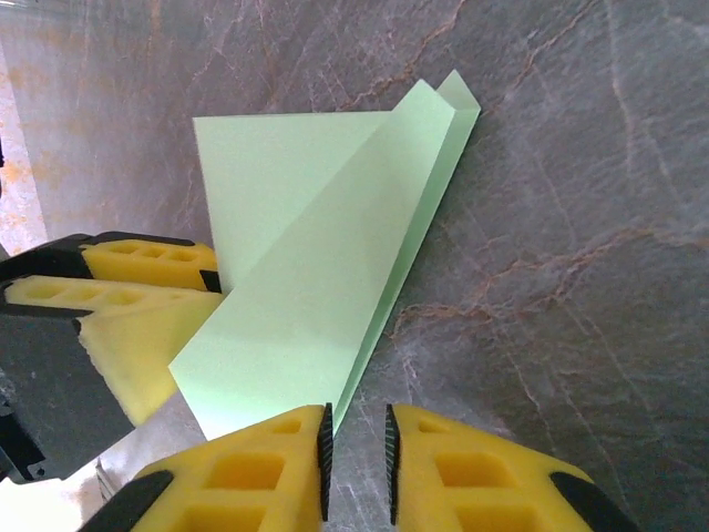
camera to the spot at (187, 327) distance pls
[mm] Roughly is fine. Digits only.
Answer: 126
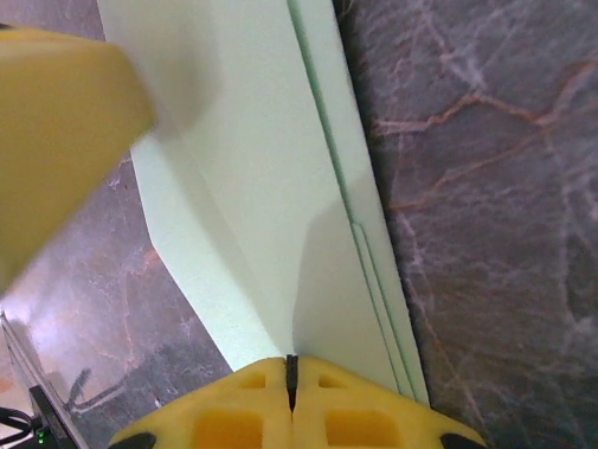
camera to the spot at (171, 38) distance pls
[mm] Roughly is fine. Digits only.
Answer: 99
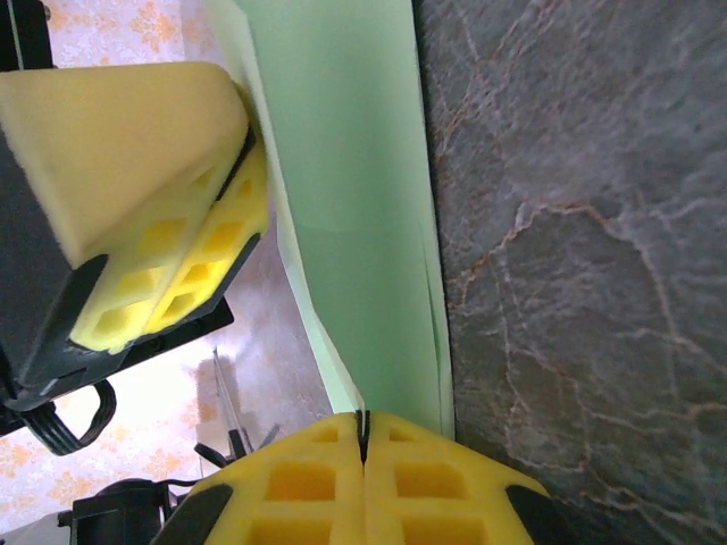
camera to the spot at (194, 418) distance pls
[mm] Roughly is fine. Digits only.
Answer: 691
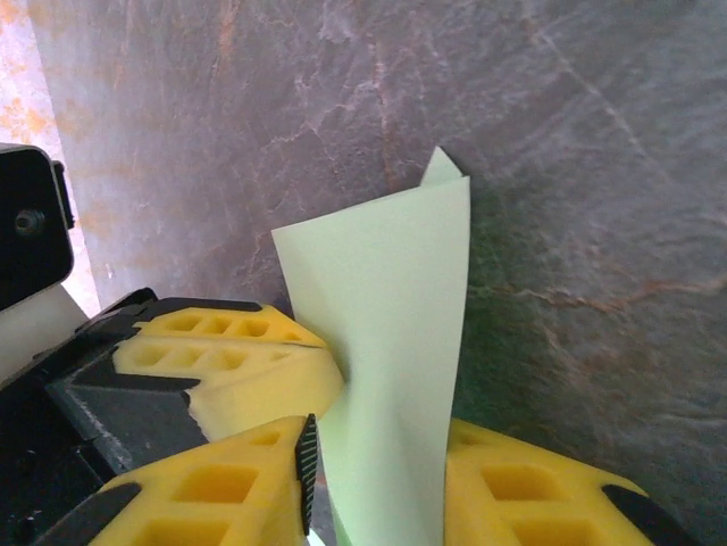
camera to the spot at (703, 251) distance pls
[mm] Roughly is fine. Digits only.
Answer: 61
